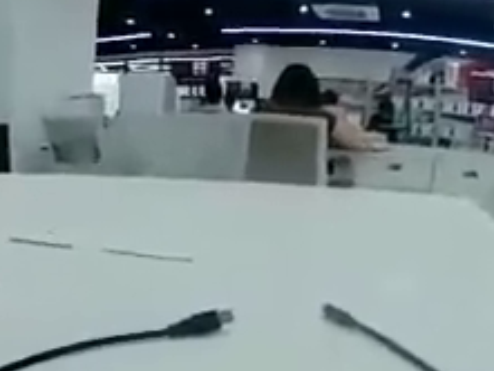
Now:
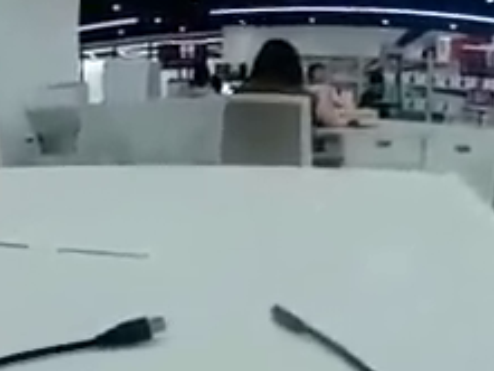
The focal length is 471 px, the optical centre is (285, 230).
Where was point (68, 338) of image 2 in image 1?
[138, 328]
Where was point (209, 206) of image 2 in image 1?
[242, 218]
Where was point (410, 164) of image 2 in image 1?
[419, 188]
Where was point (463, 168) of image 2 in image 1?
[472, 193]
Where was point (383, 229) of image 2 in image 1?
[407, 244]
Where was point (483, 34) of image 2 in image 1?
[492, 61]
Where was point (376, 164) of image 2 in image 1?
[387, 187]
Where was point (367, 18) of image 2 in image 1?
[378, 42]
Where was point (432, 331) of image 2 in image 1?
[461, 331]
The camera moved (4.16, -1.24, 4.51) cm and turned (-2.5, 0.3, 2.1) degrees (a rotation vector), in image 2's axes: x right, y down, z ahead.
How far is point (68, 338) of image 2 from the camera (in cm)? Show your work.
In image 1: (138, 328)
Lens distortion: too large to triangulate
Estimated depth ≈ 32.4 cm
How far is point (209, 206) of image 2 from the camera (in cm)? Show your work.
In image 1: (242, 218)
Lens distortion: small
With the camera's turn undone = (242, 218) rotated by (2.5, -0.3, -2.1) degrees = (239, 199)
Parallax in x = 239 - 209 = 30 px
Pixels from centre = 239 - 285 = -46 px
Depth = (focal length × move right - pixels from centre × move ahead) / parallax = (471 × 4.16 - (-46) × 4.51) / 30 = (1959.36 - (-207.46)) / 30 = 2166.82 / 30 = 72.2 cm
